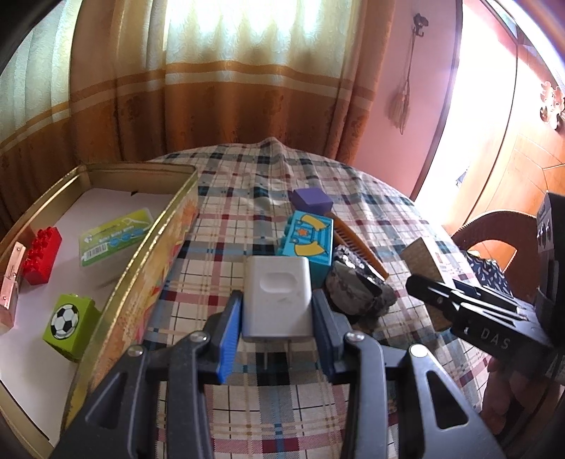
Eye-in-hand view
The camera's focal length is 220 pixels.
Measured from the camera, the farther of the point at (x=266, y=115) and the point at (x=198, y=370) is the point at (x=266, y=115).
Looking through the camera, the point at (x=304, y=387) is about 116 mm away.
The point at (x=425, y=279) sits 135 mm from the camera.
The point at (x=337, y=393) sits 113 mm from the camera.
